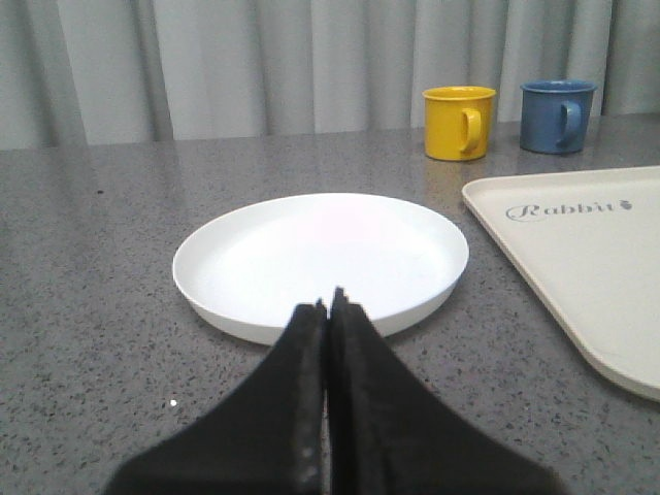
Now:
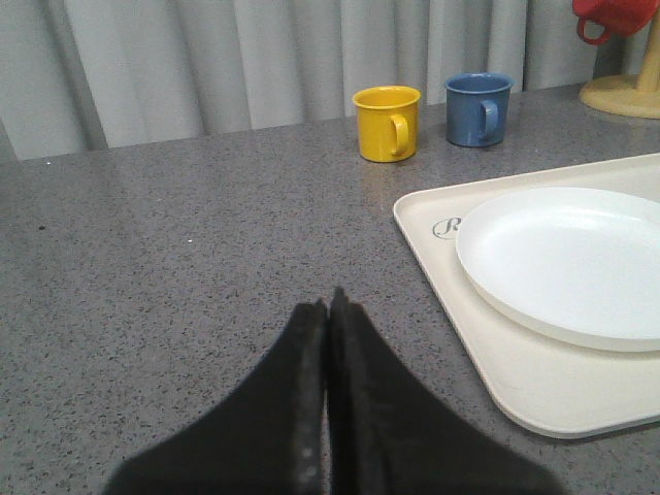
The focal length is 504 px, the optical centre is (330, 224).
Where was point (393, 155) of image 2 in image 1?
[462, 152]
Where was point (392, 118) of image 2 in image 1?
[464, 110]
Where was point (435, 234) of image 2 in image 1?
[509, 217]
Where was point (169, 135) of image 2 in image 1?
[234, 133]
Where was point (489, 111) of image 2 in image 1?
[570, 112]
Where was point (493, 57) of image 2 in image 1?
[572, 73]
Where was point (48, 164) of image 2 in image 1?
[114, 150]
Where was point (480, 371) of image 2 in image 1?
[569, 331]
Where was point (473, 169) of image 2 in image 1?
[551, 169]
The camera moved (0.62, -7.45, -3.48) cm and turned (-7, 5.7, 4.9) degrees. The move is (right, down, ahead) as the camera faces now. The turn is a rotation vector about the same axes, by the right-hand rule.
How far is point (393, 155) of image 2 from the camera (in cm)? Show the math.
Match in image 1: (462, 152)
Lens distortion: small
With the camera's turn undone = (462, 152) rotated by (7, -5.7, -4.9) degrees = (403, 81)
Parallax in y = 81 - 155 = -74 px
Pixels from centre = 81 - 224 = -143 px
Depth = (focal length * move down - pixels from centre * move ahead) / parallax = (504 * (-7.45) - (-143) * (-3.48)) / (-74) = (-3754.8 - 497.64) / (-74) = -4252.44 / (-74) = 57.5 cm
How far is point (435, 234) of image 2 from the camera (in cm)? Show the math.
Match in image 1: (509, 217)
Lens distortion: small
With the camera's turn undone = (509, 217) rotated by (7, -5.7, -4.9) degrees = (452, 143)
Parallax in y = 143 - 234 = -91 px
Pixels from centre = 143 - 224 = -81 px
Depth = (focal length * move down - pixels from centre * move ahead) / parallax = (504 * (-7.45) - (-81) * (-3.48)) / (-91) = (-3754.8 - 281.88) / (-91) = -4036.68 / (-91) = 44.4 cm
